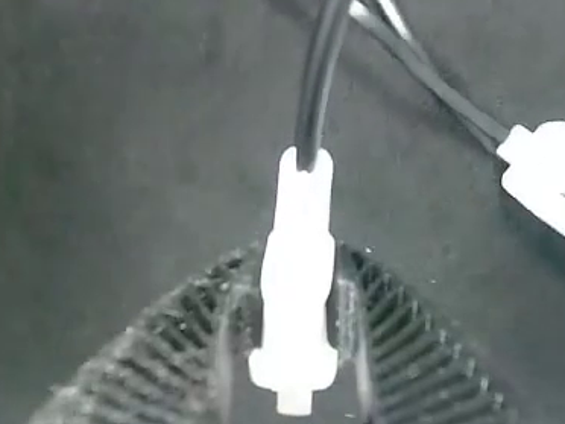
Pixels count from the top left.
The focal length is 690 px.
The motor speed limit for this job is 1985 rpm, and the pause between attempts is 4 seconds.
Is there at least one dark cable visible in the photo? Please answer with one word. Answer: Yes
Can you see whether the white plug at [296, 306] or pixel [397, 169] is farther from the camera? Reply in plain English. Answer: Of the white plug at [296, 306] and pixel [397, 169], the one sitting further away is pixel [397, 169].
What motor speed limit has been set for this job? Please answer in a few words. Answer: 1985 rpm
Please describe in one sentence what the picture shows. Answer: A white connector attached to a dark cable is positioned between two ribbed gripper fingers above a dark grey surface, with another white piece on a dark cable at the right.
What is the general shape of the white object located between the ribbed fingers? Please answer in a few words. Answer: Long and narrow, with a wider collar
